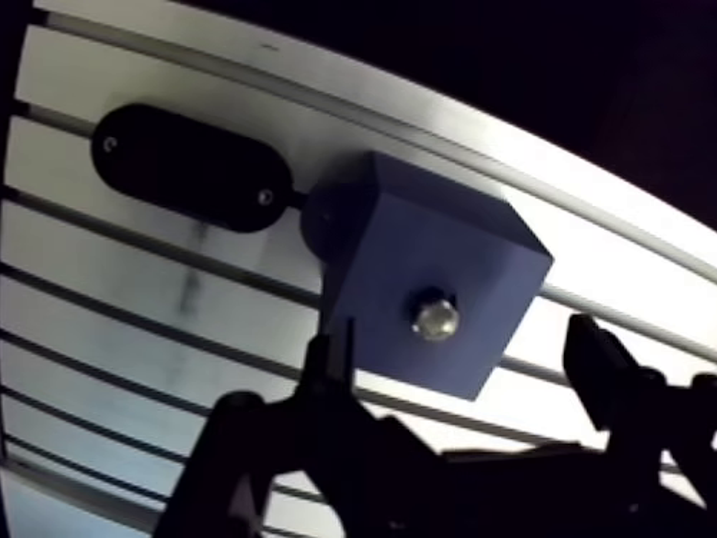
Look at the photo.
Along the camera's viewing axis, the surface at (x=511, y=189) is 267mm out.
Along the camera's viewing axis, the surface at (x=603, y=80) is 244mm out.
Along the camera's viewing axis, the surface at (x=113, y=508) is 361mm out.
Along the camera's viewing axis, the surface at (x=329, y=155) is 261mm out.
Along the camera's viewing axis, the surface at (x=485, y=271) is 209mm out.
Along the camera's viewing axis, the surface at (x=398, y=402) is 331mm out.
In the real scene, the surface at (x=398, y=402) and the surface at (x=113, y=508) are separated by 237mm, point to point.
